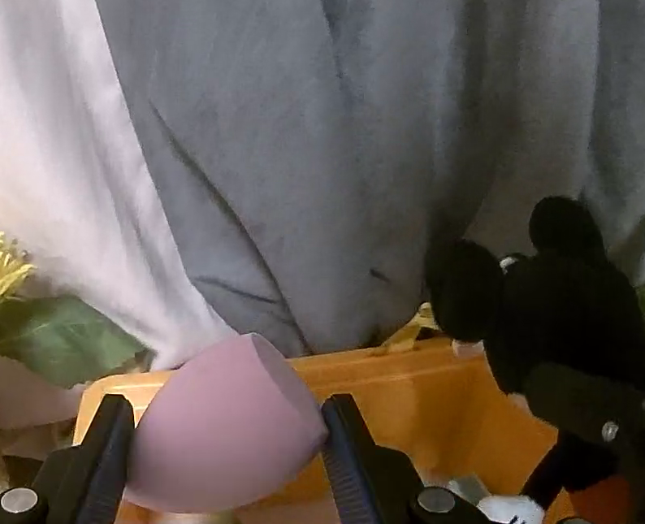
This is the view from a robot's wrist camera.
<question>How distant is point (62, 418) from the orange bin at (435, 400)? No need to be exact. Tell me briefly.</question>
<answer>Best guess: 0.31 m.</answer>
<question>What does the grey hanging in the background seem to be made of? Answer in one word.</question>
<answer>Fabric</answer>
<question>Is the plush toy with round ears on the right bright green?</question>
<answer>No, the plush toy with round ears is black.</answer>
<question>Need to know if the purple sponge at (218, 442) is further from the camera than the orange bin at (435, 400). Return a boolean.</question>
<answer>False</answer>
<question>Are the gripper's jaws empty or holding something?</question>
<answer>The jaws are holding a smooth, rounded object with a slanted flat face.</answer>
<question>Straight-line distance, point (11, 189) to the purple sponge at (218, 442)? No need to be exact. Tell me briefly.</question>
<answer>Approximately 0.25 m.</answer>
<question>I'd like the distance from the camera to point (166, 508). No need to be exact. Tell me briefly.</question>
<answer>Point (166, 508) sits about 0.10 m away.</answer>
